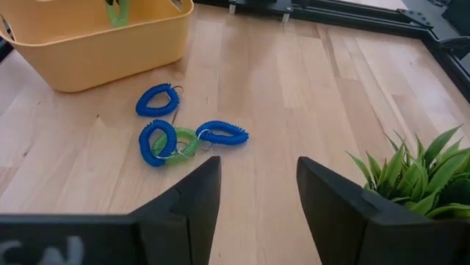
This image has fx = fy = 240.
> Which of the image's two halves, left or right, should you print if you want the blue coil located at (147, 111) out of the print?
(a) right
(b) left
(a)
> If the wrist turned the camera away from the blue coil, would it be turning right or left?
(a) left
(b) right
(b)
